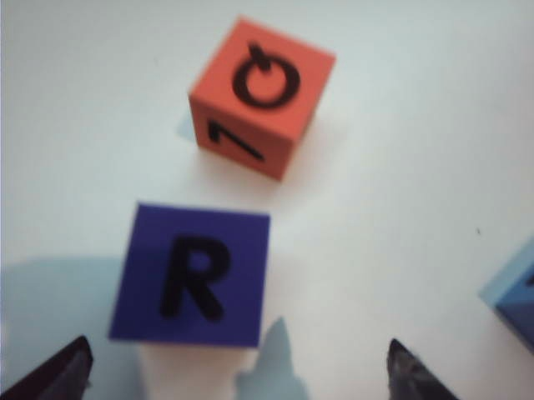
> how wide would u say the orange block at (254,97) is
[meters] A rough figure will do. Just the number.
0.05
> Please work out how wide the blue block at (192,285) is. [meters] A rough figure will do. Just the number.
0.05
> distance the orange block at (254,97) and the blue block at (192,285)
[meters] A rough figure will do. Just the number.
0.08
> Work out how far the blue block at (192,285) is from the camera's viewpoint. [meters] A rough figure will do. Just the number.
0.13
